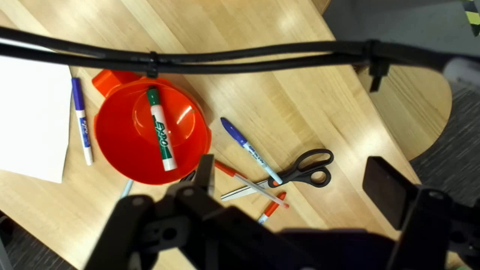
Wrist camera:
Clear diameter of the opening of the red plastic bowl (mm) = 130 mm
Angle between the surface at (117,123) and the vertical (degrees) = 13°
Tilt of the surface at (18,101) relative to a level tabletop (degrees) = 2°
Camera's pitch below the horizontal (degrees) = 69°
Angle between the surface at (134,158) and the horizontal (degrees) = 73°
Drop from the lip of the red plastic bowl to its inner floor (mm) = 73 mm
